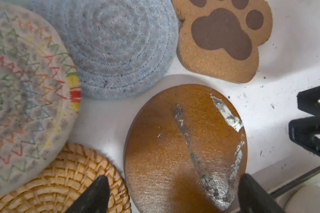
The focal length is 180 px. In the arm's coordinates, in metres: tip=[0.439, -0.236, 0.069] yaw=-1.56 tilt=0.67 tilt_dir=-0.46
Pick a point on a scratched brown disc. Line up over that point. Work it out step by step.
Scratched brown disc: pixel (185, 151)
Spot straight below the gripper: (154, 163)
Offset right in the image ≈ 0.027 m
Offset up in the image ≈ 0.006 m
Image right, in the arm's axes = (cos(yaw), sin(yaw)) = (cos(-1.56), sin(-1.56)) = (0.011, -1.000)
Image up, in the arm's axes = (-sin(yaw), cos(yaw)) = (1.000, 0.011)
Move = offset right * image right + offset up * image up = 0.027 * (0.011, -1.000) + 0.006 * (1.000, 0.011) = (0.006, -0.027) m
New position = tip + move = (0.439, -0.236) + (0.006, -0.027) = (0.445, -0.263) m
Distance to move = sqrt(0.006^2 + (-0.027)^2) = 0.028 m
Lined up before the move (within 0.02 m)? 0.028 >= 0.02, so no
